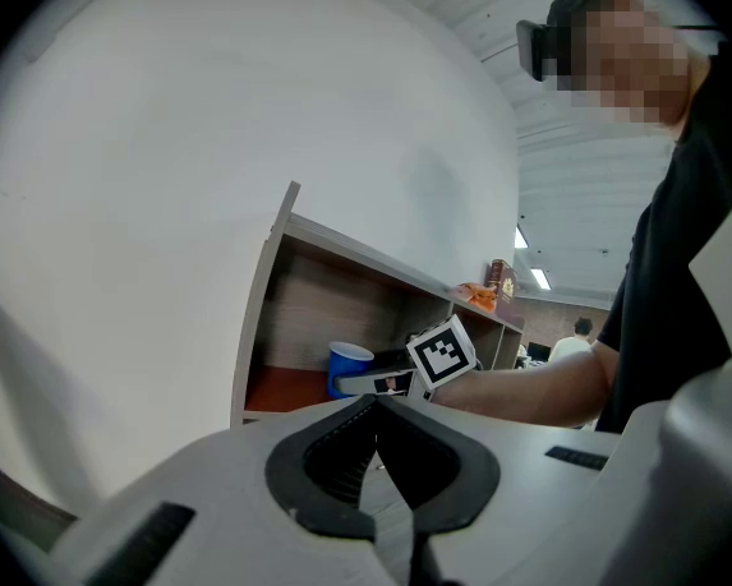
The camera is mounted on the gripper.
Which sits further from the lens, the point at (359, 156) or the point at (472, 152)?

point at (472, 152)

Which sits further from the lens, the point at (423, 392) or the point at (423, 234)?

point at (423, 234)

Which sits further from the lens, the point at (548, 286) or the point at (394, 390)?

point at (548, 286)

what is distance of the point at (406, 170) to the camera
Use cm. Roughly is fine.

42

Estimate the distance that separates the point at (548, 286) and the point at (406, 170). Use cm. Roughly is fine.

456

